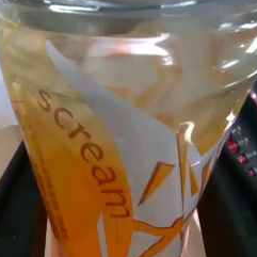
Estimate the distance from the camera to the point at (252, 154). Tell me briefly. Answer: The camera is 2.101 m from the point at (252, 154).
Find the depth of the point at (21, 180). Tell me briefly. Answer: Approximately 0.094 m.
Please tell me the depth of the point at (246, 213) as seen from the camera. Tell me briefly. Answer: 0.089 m.
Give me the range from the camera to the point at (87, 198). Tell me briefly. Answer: Roughly 0.081 m from the viewpoint.
